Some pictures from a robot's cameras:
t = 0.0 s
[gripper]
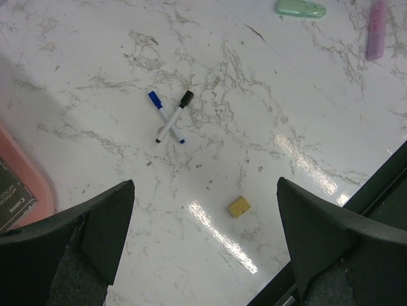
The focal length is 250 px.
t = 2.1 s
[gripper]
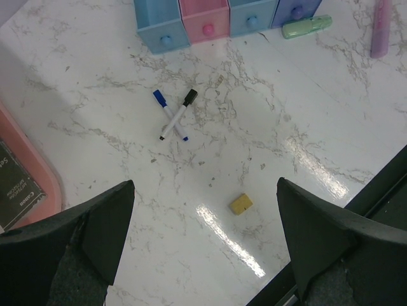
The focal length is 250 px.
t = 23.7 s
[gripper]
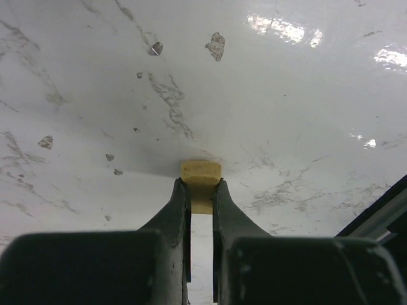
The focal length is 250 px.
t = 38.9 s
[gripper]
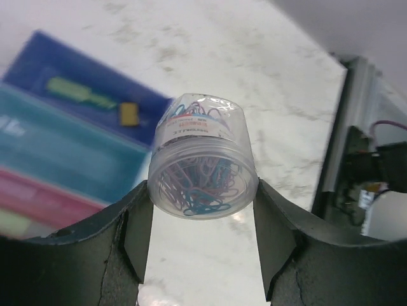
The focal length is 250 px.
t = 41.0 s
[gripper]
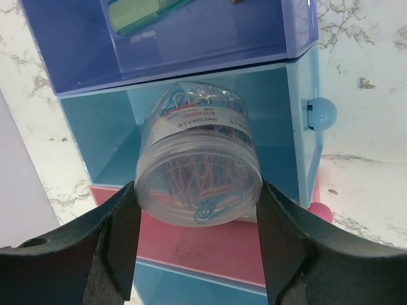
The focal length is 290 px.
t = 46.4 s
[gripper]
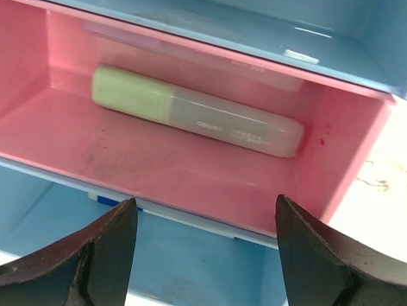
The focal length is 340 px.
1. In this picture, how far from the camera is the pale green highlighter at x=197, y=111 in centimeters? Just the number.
18.6
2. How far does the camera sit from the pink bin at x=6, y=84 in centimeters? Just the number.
17.7
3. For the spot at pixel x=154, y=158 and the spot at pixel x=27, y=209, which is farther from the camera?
spot at pixel x=27, y=209
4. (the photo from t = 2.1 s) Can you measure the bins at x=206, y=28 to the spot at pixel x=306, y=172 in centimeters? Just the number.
29.1
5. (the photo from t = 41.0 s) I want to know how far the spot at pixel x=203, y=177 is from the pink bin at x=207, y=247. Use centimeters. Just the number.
13.0
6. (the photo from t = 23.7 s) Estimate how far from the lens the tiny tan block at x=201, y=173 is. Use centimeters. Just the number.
13.7
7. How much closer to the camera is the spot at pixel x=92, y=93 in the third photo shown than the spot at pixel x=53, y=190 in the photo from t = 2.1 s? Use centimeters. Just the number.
30.6
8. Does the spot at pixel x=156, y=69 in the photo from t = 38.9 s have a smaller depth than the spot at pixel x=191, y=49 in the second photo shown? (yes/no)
yes
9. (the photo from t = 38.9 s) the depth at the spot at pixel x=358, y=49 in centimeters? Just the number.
63.1
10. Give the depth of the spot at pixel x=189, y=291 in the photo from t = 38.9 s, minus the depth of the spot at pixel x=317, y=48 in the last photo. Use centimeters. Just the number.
22.6
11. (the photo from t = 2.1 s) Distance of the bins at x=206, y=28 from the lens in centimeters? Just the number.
41.3
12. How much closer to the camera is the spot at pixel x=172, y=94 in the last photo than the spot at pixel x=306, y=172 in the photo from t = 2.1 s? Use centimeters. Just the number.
23.0
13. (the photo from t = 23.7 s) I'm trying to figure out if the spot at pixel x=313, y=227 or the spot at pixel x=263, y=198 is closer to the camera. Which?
spot at pixel x=263, y=198
